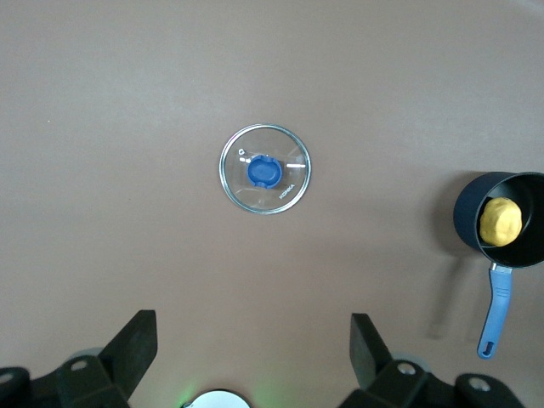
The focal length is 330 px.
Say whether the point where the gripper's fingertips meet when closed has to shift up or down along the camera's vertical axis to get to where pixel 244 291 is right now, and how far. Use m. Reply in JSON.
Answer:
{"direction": "down", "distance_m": 0.108}

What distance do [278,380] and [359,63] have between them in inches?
26.06

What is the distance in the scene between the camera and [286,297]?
0.675 meters

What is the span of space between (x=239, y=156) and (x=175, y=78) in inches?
7.21

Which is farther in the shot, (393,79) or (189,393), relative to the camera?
(189,393)

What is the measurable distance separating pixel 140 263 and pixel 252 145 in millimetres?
326

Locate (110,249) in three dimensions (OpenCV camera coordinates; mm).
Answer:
(-331, 84, 659)

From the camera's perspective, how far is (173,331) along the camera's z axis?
0.690m

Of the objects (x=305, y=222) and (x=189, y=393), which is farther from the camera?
(x=189, y=393)

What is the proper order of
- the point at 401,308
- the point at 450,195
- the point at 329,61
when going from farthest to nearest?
the point at 401,308 > the point at 450,195 > the point at 329,61

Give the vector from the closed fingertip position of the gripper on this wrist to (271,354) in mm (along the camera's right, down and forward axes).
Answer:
(4, 249, 533)

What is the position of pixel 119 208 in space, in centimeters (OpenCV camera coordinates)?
(-30.5, 0.2, 64.5)

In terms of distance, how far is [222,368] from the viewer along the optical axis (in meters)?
0.703

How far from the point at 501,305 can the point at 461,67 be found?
436mm

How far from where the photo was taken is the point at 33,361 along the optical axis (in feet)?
2.307

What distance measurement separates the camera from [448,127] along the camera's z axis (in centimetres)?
61.4

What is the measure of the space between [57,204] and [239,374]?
51.1 cm

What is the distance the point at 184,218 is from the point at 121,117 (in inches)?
8.74

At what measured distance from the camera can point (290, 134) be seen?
615 mm

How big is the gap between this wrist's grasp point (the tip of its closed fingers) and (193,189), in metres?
0.505

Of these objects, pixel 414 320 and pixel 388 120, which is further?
pixel 414 320

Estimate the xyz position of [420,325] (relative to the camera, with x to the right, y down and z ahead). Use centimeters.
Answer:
(30.4, 24.6, 68.4)

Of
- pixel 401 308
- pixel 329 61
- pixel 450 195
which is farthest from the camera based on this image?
pixel 401 308

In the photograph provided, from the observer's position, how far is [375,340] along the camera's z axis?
124 mm

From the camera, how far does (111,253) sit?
661mm

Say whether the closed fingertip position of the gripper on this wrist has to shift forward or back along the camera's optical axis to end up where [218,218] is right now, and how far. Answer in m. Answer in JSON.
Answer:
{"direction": "forward", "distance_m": 0.483}

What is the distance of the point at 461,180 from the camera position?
63.1 centimetres
